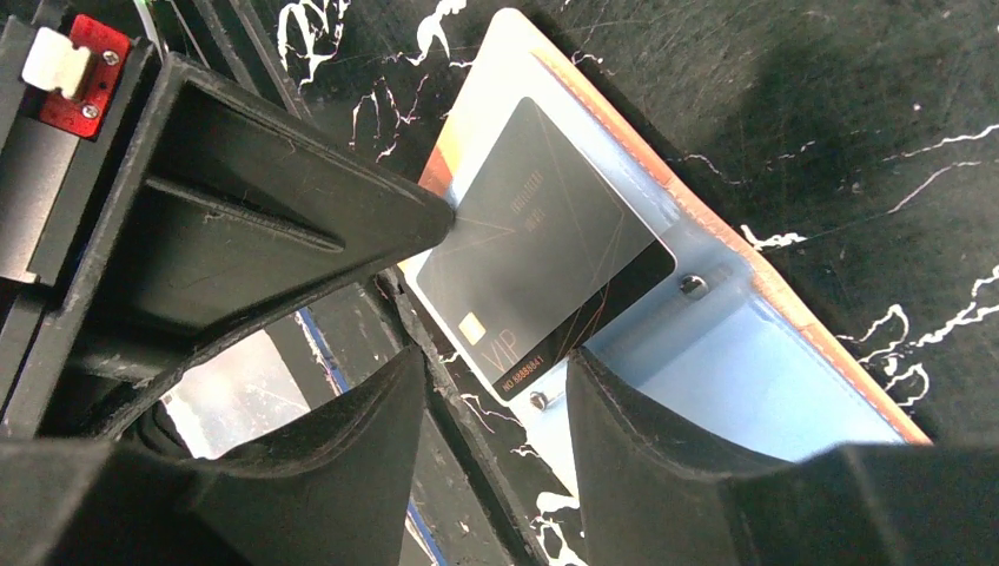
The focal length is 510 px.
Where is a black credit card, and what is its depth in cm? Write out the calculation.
Location: (549, 256)
Endpoints: (467, 192), (593, 333)
Span in the image = √((593 − 467)² + (333 − 192)²) = 189 px
Real span ≈ 5.4 cm
Distance from the camera = focal length × real span ÷ span in the image = 510 × 5.4 ÷ 189 = 14.6 cm
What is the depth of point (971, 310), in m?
0.092
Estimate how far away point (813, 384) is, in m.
0.113
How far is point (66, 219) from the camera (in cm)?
9.2
